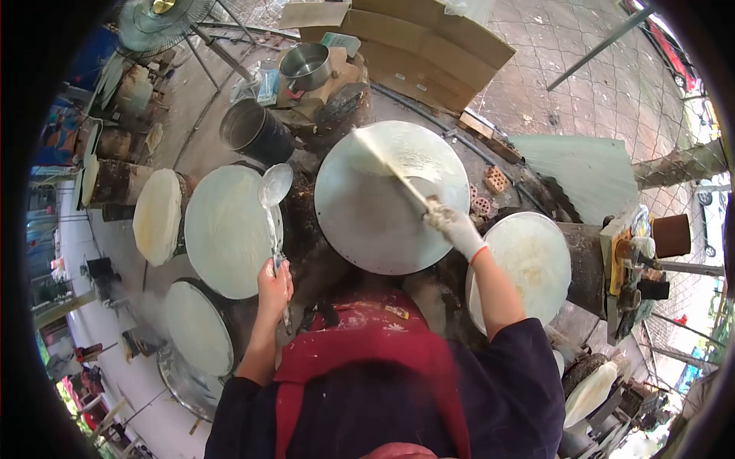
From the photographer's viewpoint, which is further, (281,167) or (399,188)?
(399,188)

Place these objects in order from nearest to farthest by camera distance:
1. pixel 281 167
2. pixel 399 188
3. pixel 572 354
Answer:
pixel 281 167
pixel 399 188
pixel 572 354

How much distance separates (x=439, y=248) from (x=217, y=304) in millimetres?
696

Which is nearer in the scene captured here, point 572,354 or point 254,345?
point 254,345

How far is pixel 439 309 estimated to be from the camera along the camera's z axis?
1.349 meters

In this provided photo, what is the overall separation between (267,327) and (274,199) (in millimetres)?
251

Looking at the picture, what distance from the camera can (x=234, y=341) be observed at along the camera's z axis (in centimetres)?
60.0

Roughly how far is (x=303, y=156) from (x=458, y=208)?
1.064 metres

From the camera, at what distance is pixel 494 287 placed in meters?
0.407

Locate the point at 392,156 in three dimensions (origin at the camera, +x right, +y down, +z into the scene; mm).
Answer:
(21, -217, 553)

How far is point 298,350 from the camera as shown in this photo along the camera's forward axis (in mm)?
290

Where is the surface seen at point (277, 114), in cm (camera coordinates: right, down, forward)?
(-35.2, -43.1, 63.7)

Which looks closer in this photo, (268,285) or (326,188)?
(268,285)

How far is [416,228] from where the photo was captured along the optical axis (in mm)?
555

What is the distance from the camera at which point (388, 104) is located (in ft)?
4.027

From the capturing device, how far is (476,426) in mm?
160

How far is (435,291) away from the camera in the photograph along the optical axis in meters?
1.352

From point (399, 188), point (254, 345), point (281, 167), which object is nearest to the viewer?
point (254, 345)

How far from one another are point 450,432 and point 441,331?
1285mm

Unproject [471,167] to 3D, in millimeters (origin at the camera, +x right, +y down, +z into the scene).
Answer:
(519, -458, 1275)

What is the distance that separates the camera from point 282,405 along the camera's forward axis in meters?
0.181

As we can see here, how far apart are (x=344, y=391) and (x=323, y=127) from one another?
2.229 feet

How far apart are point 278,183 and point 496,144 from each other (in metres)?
1.328
